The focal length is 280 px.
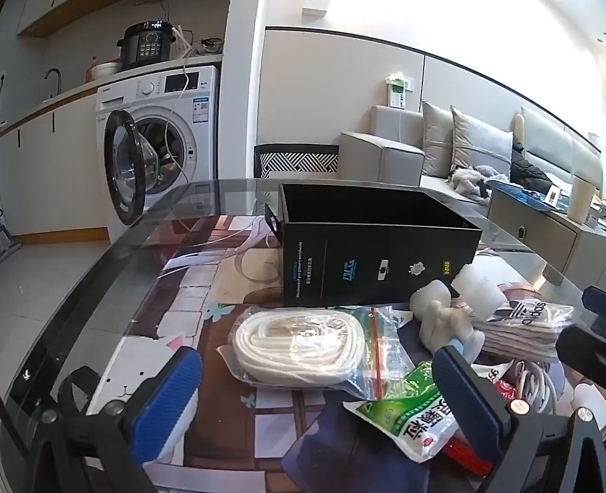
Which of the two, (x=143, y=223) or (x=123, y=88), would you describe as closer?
(x=143, y=223)

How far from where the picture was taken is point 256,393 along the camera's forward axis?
0.147 m

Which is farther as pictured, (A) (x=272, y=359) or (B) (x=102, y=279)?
(B) (x=102, y=279)

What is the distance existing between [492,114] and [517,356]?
2.164 m

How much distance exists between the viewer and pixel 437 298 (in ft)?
0.633

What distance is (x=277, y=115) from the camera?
1.555 m

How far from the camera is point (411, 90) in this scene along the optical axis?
58.55 inches

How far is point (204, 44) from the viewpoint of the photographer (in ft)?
3.194

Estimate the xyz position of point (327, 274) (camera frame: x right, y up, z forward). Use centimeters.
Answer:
(1.9, -2.2, 21.4)

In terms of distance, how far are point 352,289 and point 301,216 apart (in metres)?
0.120

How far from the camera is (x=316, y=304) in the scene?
0.227 metres

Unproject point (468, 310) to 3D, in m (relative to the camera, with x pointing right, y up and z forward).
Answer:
(0.116, -0.043, 0.163)

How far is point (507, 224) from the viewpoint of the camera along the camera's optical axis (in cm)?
75.3

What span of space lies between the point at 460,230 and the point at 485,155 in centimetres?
142.8

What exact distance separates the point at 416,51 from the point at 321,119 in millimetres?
834

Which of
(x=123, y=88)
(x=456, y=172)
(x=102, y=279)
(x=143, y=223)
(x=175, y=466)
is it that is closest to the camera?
(x=175, y=466)

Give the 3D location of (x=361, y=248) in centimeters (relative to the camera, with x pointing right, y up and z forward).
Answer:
(4.4, -0.1, 20.5)

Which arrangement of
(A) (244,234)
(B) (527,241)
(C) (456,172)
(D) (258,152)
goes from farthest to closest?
(D) (258,152)
(C) (456,172)
(B) (527,241)
(A) (244,234)

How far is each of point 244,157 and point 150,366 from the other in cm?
112.0

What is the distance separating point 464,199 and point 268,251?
3.579 feet

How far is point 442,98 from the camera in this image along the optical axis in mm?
1504

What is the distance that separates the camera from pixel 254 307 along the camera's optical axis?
21.8 cm
